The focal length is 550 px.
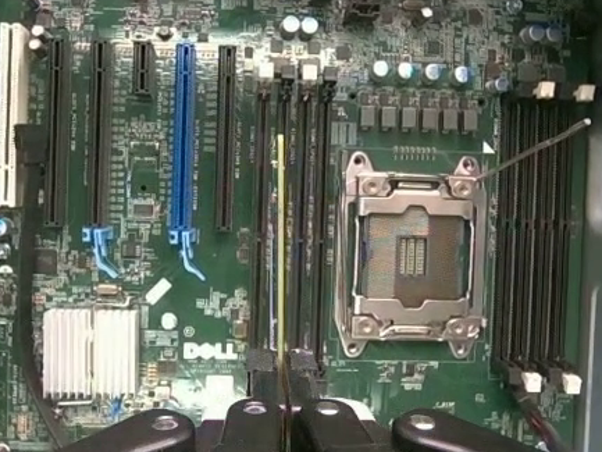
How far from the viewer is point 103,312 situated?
0.261 meters

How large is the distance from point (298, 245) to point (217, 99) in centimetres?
8.2

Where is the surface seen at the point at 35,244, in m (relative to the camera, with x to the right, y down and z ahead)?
(-0.129, 0.009, 0.256)

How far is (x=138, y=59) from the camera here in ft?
0.824

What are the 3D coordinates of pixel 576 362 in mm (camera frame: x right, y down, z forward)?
(143, 71, 301)

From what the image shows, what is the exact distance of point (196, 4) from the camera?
26.3cm

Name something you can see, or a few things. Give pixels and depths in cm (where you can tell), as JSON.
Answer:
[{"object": "empty processor socket", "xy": [415, 255], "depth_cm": 28.2}, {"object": "ram", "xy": [282, 249]}]

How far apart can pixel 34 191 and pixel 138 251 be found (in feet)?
0.186

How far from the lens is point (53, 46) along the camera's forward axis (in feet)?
0.808

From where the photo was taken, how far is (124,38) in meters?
0.259

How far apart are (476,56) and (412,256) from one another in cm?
10.7

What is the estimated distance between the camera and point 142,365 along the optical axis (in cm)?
27.0

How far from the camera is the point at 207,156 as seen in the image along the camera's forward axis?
0.878ft

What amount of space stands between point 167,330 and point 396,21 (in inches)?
7.61

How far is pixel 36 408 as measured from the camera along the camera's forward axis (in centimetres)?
25.5

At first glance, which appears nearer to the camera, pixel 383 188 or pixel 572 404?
pixel 383 188

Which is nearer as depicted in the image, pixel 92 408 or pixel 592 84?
pixel 92 408
